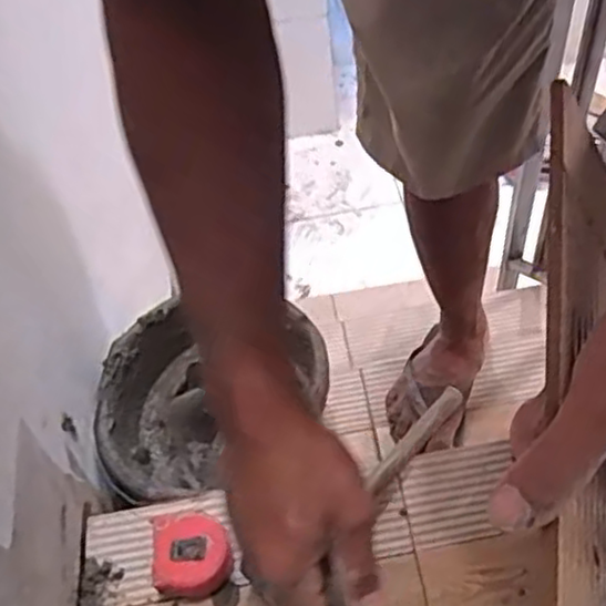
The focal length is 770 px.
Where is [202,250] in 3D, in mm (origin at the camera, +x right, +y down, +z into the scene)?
(-53, -27, 419)

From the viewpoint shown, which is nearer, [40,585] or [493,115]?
[40,585]

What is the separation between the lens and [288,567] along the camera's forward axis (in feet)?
1.307

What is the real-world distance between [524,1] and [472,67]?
0.066 m

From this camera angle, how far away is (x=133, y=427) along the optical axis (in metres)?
0.930

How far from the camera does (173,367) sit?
0.993m

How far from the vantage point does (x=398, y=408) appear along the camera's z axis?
3.390 ft

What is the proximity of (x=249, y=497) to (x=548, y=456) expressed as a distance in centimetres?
18.6

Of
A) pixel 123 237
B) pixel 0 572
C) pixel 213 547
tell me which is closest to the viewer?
pixel 0 572

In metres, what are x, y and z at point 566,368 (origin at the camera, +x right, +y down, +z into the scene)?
(0.109, 0.027, 0.307)

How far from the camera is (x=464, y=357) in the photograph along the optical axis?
100.7cm

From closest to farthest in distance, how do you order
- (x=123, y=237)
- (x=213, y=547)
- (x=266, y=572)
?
(x=266, y=572), (x=213, y=547), (x=123, y=237)

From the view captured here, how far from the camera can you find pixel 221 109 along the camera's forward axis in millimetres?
419

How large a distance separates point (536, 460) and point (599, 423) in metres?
0.027

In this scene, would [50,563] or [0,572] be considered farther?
[50,563]

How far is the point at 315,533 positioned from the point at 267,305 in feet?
0.415

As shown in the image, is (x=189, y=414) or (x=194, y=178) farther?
(x=189, y=414)

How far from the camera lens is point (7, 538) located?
1.957 feet

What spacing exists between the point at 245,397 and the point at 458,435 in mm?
661

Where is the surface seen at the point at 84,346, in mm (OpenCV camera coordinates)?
(-249, 51, 907)

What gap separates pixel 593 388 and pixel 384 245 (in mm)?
1921

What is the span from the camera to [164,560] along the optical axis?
2.321 feet

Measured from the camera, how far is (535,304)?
4.704ft
